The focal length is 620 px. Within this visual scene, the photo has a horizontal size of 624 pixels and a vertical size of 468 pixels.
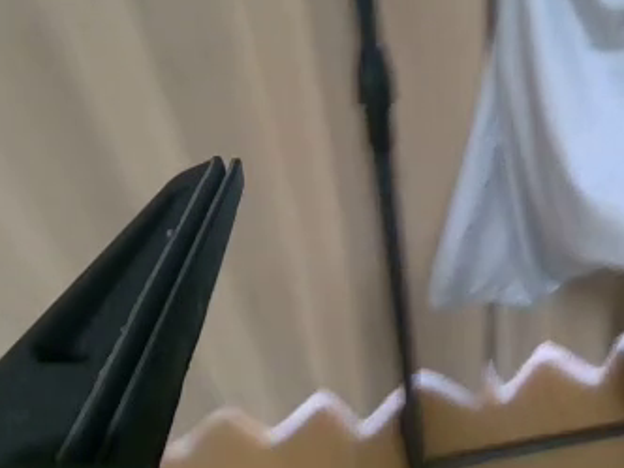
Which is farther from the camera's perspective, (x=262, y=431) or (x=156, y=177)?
(x=262, y=431)

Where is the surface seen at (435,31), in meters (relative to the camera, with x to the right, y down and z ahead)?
(0.150, -0.250, 0.731)

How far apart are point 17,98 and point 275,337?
1.773ft

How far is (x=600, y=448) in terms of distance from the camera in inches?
41.98

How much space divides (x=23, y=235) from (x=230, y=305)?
30.0cm

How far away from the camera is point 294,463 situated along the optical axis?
1192 mm

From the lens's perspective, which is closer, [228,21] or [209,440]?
[228,21]

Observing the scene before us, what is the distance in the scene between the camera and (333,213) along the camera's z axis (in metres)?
0.867

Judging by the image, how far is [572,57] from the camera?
599 mm

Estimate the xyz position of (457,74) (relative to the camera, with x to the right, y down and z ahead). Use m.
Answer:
(0.182, -0.201, 0.747)

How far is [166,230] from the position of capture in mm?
133

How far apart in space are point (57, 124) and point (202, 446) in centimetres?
70.8

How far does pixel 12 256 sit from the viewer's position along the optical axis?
949 millimetres

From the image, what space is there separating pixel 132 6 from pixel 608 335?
3.230 feet

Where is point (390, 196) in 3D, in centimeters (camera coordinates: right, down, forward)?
(7.6, -3.7, 58.9)

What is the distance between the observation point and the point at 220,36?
0.728 metres

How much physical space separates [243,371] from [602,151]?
761mm

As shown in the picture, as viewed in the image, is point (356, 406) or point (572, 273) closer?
point (572, 273)

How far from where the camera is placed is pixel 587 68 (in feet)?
1.961

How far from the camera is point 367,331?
1.055 metres

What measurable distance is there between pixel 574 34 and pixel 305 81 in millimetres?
312

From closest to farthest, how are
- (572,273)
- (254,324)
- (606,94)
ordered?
(606,94)
(572,273)
(254,324)

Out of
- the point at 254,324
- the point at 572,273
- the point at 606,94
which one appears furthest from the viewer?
the point at 254,324
